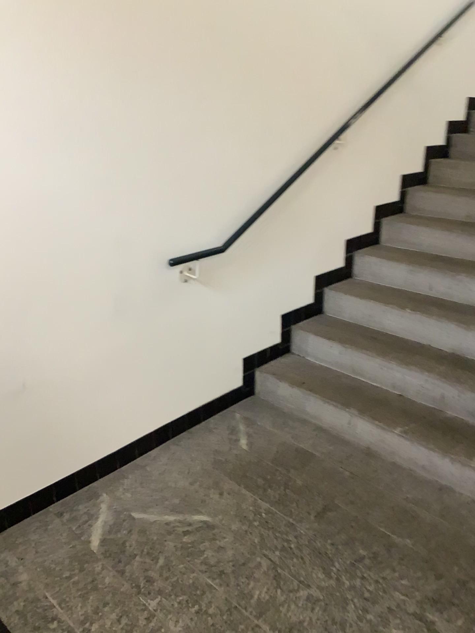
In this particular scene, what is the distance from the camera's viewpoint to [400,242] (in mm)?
3303

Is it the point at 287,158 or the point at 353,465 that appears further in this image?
the point at 287,158

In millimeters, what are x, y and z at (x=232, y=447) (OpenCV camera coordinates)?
(-18, 640, 2449)

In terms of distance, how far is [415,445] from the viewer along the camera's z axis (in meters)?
2.26

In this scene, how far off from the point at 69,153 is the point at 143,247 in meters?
0.48

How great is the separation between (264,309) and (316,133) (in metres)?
0.96

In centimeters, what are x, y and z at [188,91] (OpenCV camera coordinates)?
(-19, -87, 210)

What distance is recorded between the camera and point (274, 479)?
223 centimetres

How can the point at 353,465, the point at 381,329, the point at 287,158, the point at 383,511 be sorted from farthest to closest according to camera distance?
the point at 381,329
the point at 287,158
the point at 353,465
the point at 383,511

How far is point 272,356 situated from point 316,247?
0.68 m

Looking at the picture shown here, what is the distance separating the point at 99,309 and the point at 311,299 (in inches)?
57.6

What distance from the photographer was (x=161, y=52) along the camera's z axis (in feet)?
6.45

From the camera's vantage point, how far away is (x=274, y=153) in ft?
8.44

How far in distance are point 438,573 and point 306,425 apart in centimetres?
96

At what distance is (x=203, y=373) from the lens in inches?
103

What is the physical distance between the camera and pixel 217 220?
2410 mm

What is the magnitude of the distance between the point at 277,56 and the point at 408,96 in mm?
1309

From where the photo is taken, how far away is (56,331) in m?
1.95

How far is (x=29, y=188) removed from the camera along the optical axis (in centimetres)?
174

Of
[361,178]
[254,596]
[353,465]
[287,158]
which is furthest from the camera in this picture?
[361,178]

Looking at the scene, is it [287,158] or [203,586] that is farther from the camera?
[287,158]

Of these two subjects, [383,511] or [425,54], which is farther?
[425,54]

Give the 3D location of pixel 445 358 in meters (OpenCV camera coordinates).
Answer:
(1.03, 0.24, 2.59)
